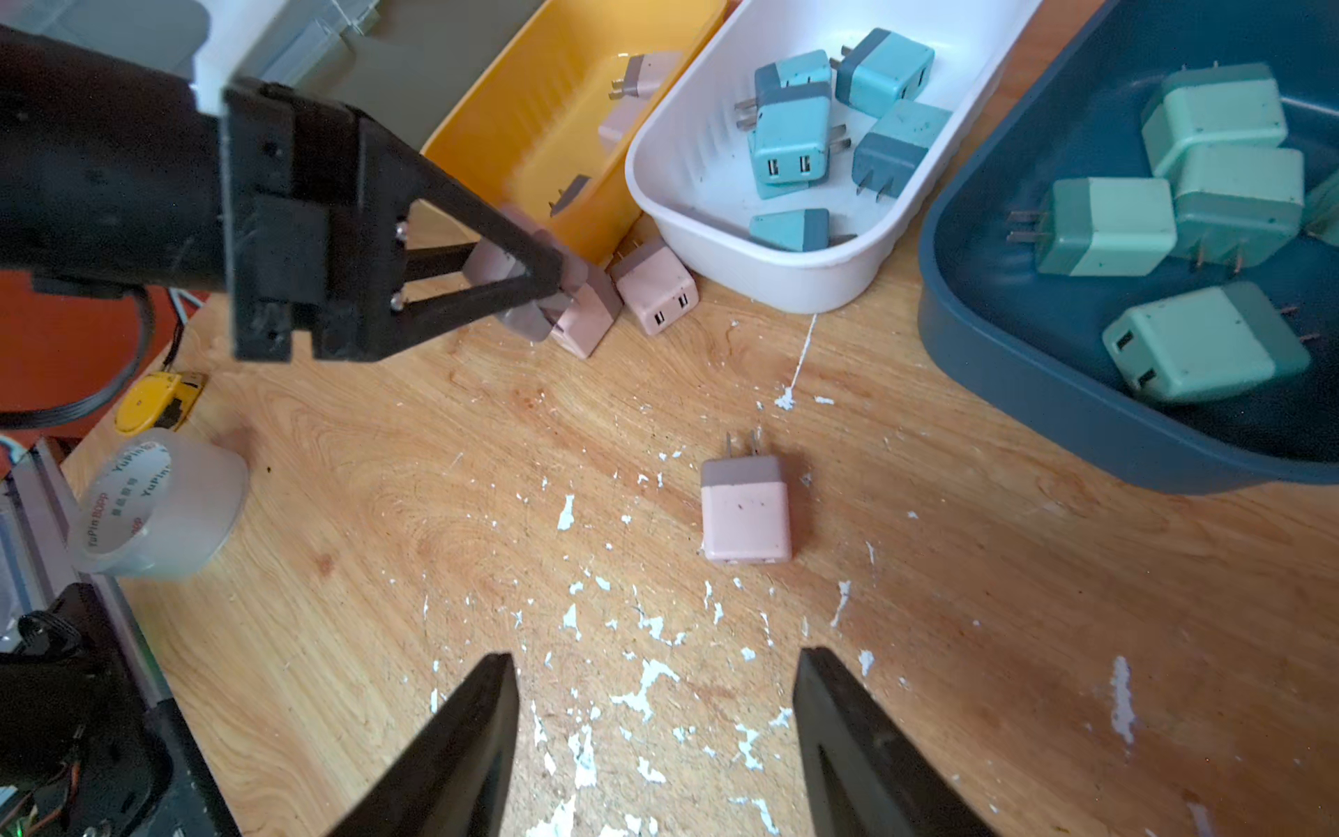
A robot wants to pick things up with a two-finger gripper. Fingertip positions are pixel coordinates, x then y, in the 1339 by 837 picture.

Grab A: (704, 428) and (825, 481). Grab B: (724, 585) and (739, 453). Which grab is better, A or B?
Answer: B

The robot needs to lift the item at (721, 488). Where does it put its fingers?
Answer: [[688, 520], [812, 512]]

